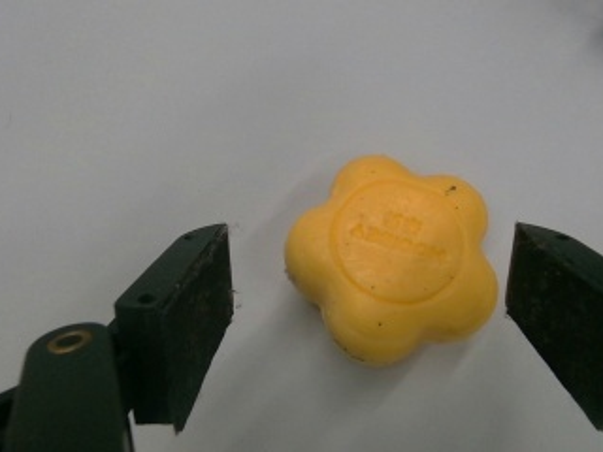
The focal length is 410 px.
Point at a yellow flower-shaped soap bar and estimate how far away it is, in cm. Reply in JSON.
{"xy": [389, 266], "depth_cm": 11.2}
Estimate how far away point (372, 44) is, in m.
0.20
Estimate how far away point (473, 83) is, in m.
0.19
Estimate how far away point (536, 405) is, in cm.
12.9
